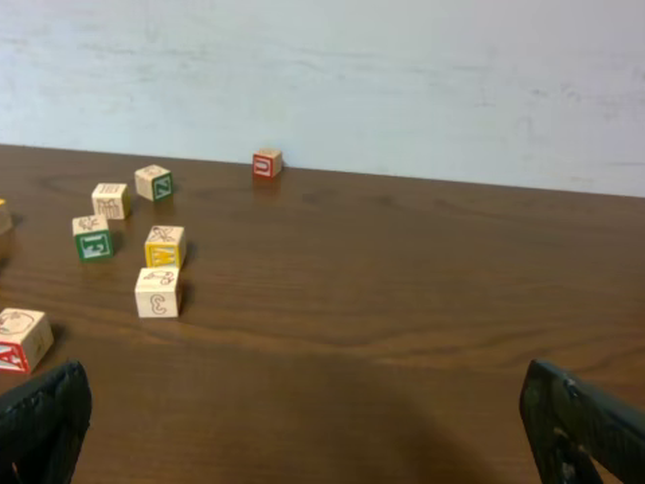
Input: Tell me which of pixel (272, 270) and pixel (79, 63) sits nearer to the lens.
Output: pixel (272, 270)
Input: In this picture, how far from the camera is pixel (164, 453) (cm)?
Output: ~24.7 cm
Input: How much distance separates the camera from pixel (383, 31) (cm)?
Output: ~52.0 cm
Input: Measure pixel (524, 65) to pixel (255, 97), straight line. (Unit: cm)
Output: ~33.4 cm
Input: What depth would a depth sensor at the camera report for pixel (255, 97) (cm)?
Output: ~55.9 cm
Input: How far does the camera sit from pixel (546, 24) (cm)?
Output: ~51.9 cm
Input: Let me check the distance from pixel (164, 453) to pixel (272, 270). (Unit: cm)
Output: ~19.1 cm
